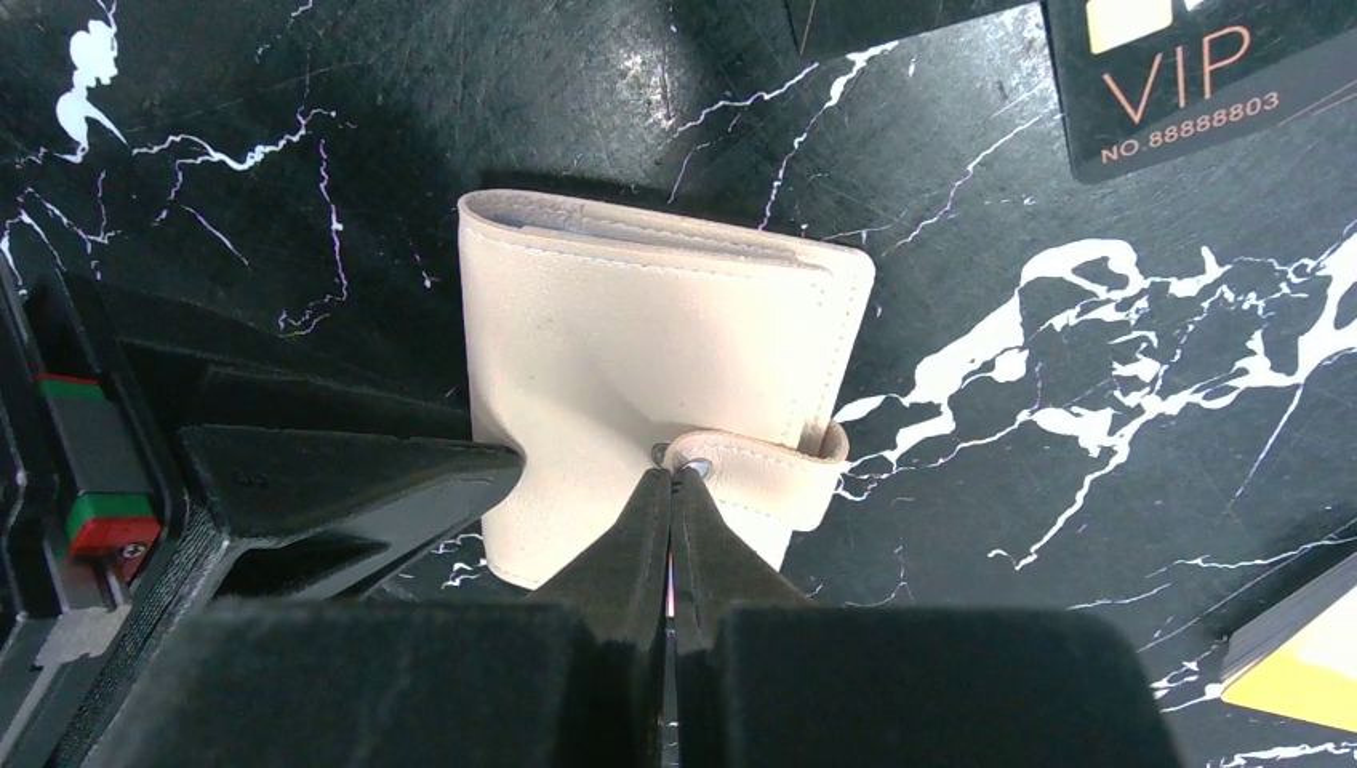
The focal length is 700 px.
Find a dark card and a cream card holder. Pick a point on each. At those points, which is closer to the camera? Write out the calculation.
Dark card: at (1184, 72), depth: about 11.0 cm
Cream card holder: at (661, 327), depth: about 13.5 cm
Comparison: 11.0 < 13.5
Answer: dark card
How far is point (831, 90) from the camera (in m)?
0.119
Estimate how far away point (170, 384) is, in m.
0.115
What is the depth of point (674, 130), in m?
0.127
